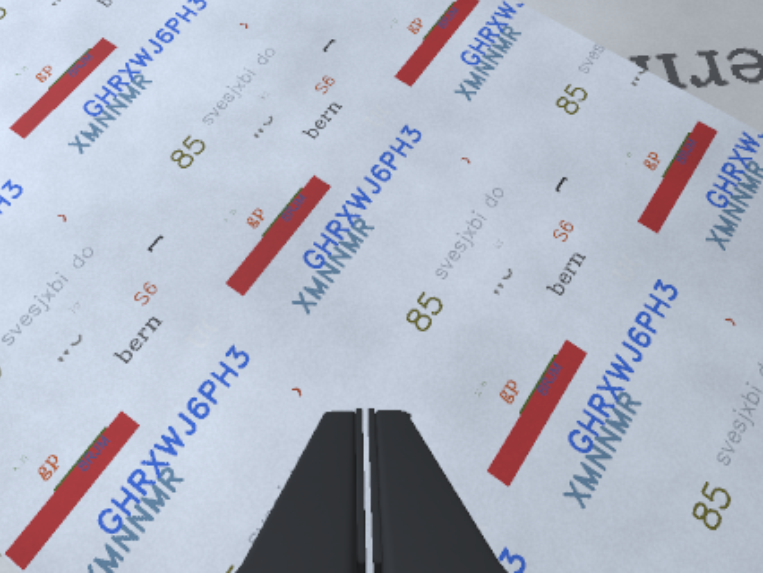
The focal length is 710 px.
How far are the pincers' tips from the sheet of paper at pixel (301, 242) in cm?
9.2

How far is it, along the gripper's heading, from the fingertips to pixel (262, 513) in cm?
4.7

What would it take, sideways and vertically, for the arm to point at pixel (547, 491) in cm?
4.5 to the right, 5.1 down

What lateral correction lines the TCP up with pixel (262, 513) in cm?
2.3 to the left

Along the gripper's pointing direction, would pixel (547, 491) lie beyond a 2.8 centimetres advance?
yes

